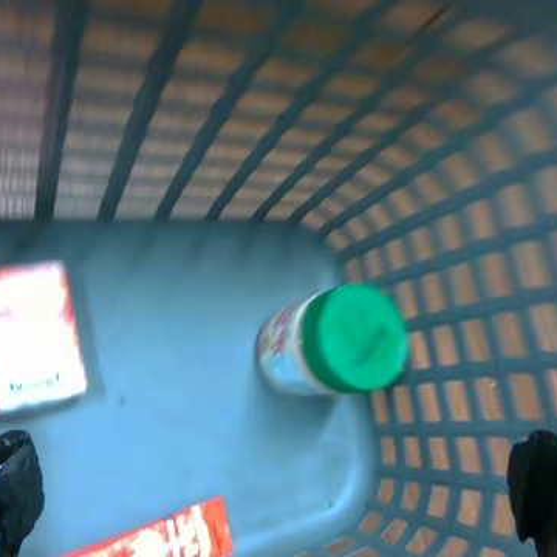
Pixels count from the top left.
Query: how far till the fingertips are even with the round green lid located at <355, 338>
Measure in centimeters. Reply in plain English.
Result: To be level with the round green lid located at <355, 338>, the gripper must still advance 18.3 cm.
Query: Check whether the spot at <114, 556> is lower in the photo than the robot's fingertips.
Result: Yes.
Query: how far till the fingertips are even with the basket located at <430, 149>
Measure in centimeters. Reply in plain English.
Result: To be level with the basket located at <430, 149>, the gripper must still advance 22.8 cm.
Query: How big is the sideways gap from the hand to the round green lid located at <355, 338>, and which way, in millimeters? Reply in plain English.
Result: To line the gripper up with the round green lid located at <355, 338>, it needs to move 43 mm right.
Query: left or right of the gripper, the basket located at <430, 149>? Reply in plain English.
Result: The lateral correction needed for the basket located at <430, 149> is to the right.
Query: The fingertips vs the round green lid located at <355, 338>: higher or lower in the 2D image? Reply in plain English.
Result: In the 2D image, the fingertips appear lower than the round green lid located at <355, 338>.
